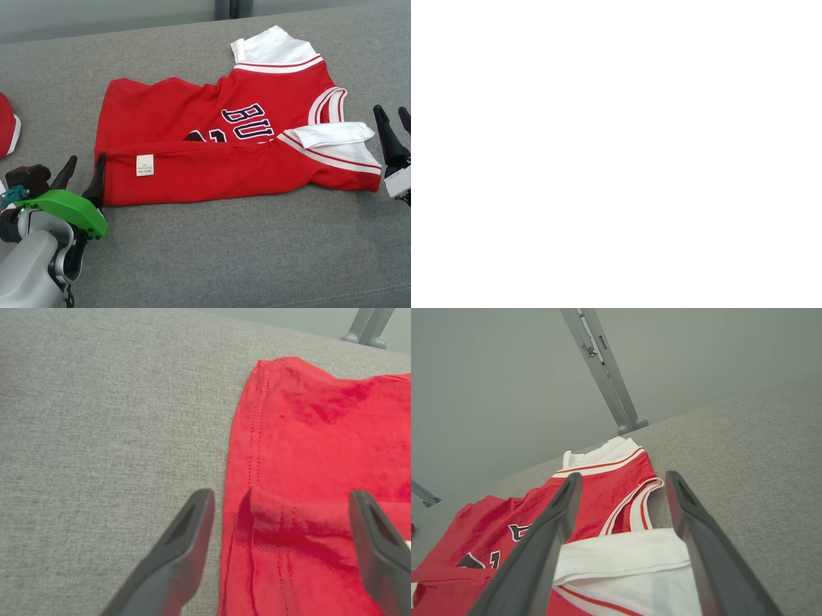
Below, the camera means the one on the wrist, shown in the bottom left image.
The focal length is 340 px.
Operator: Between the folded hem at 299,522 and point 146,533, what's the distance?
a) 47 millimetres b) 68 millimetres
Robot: b
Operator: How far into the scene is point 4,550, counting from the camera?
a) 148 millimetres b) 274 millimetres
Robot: a
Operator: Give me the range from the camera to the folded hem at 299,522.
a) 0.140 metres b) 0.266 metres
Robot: a
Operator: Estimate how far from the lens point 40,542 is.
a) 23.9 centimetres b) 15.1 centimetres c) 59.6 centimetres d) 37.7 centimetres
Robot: b
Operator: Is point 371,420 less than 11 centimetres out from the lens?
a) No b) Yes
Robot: a
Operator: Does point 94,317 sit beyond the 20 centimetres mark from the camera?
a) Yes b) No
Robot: a
